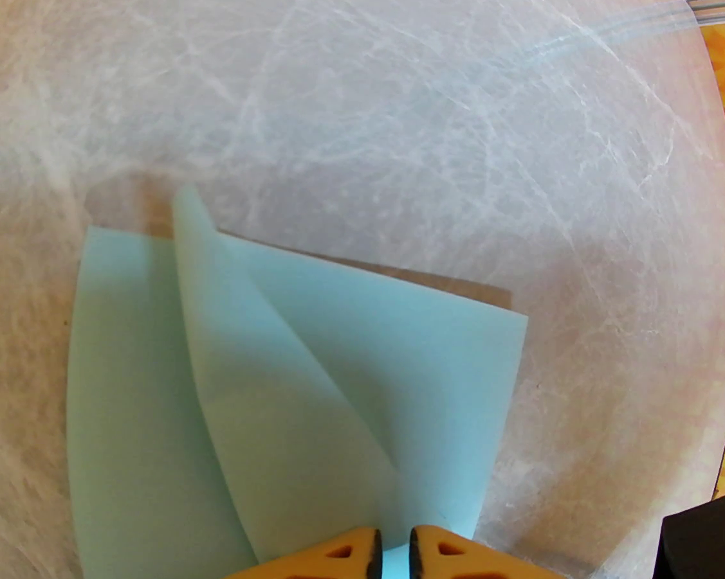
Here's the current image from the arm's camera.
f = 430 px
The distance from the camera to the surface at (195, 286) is 2.7 inches.
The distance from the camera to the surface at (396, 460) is 3.6 inches.
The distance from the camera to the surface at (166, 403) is 2.6 inches.
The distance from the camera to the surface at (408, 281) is 3.6 inches.
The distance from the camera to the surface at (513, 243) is 4.3 inches.
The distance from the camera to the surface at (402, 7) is 3.5 inches.
